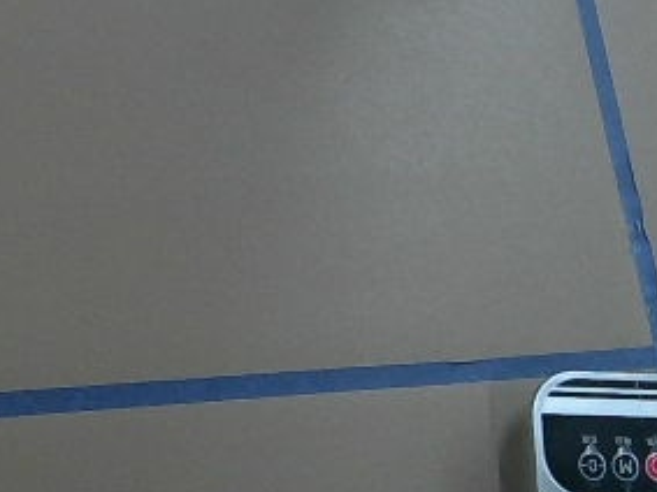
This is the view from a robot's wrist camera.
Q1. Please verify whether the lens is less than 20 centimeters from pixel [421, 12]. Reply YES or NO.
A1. NO

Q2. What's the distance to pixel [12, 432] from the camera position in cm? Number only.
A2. 41.0

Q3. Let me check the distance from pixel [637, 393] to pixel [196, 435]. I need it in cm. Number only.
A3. 18.6

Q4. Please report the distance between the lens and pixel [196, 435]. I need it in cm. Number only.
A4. 42.7

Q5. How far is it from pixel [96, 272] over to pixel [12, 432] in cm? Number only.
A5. 7.2

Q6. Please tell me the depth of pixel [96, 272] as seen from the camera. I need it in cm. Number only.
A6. 43.7

